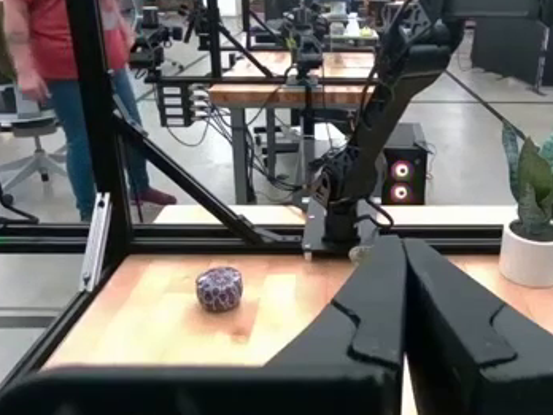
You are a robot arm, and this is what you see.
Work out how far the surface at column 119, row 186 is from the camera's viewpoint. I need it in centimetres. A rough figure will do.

approximately 85 centimetres

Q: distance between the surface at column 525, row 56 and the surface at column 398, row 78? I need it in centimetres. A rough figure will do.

approximately 548 centimetres

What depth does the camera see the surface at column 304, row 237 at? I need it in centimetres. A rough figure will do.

approximately 85 centimetres

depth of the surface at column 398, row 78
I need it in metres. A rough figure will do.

approximately 0.59 metres

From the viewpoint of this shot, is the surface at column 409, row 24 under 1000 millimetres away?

yes

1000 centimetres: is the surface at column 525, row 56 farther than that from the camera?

no

